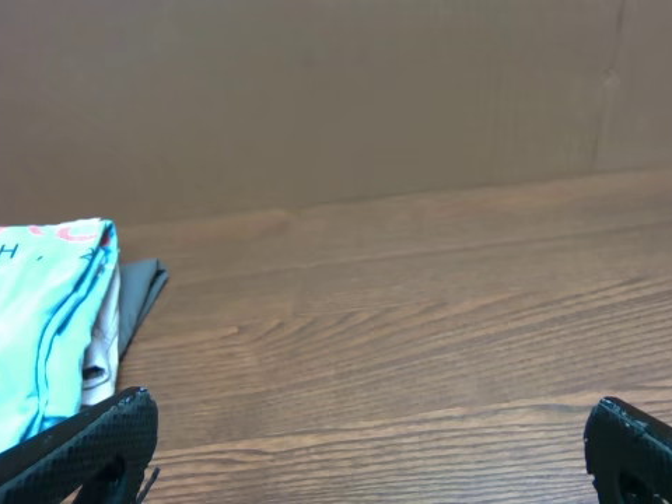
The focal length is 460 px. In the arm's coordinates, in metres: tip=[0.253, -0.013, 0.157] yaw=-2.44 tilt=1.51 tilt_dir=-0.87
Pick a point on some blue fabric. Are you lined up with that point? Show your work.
Blue fabric: pixel (17, 279)
Spot straight below the gripper: below the image
Gap right in the image ≈ -0.265 m
Gap up in the image ≈ 0.210 m
Image right, in the arm's axes = (cos(yaw), sin(yaw)) = (cos(-2.44), sin(-2.44)) = (-0.764, -0.645)
Image up, in the arm's axes = (-sin(yaw), cos(yaw)) = (0.645, -0.764)
Move = gap right × image right + gap up × image up = -0.265 × (-0.764, -0.645) + 0.210 × (0.645, -0.764) = (0.338, 0.010) m
Goal = tip + move = (0.253, -0.013) + (0.338, 0.010) = (0.591, -0.003) m
Length of the move = √(0.338² + 0.010²) = 0.338 m
Lined up (within 0.02 m)? 0.338 ≥ 0.02, so no
